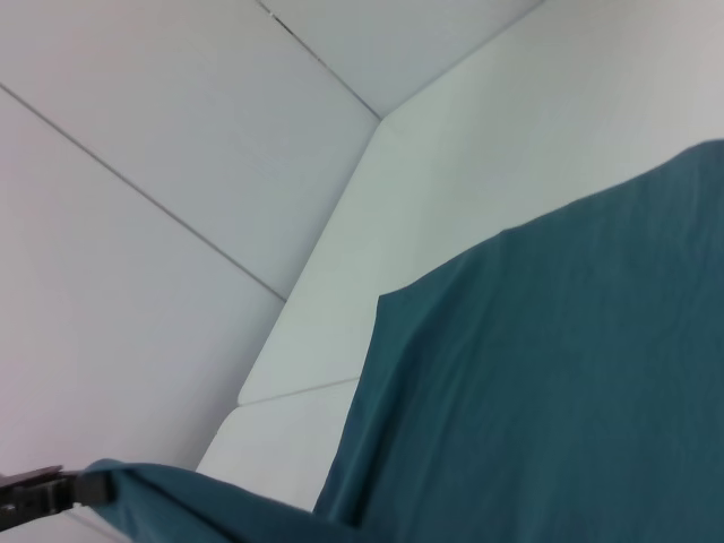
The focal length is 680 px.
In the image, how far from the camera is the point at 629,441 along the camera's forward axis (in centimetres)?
39.2

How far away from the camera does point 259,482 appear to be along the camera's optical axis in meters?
0.721

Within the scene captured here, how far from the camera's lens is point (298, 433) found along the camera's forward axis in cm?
72.1

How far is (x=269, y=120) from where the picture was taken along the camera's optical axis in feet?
3.484

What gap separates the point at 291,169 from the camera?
1077mm

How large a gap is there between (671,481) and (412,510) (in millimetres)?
198

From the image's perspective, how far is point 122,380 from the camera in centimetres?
89.3

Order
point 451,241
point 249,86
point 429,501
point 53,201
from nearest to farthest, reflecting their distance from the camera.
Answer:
point 429,501 → point 451,241 → point 53,201 → point 249,86

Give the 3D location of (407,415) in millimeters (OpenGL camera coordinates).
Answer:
(33, -119, -574)

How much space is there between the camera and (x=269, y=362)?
36.00 inches

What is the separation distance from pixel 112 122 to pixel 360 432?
0.579 metres

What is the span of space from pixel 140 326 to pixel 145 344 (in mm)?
25

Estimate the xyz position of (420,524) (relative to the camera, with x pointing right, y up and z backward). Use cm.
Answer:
(3.7, -17.5, -48.3)

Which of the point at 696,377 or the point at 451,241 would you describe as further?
the point at 451,241

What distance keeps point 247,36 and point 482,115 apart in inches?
16.25

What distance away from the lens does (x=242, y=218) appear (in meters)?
1.016

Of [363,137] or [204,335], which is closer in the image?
[204,335]

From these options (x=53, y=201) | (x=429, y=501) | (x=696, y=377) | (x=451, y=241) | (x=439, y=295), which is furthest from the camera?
(x=53, y=201)

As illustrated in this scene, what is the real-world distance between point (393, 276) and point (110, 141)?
0.433 meters

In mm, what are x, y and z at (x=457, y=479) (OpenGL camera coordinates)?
(63, -143, -482)

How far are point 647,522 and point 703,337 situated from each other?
0.112 meters

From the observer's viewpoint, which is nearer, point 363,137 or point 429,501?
point 429,501

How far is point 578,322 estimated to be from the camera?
0.486 m
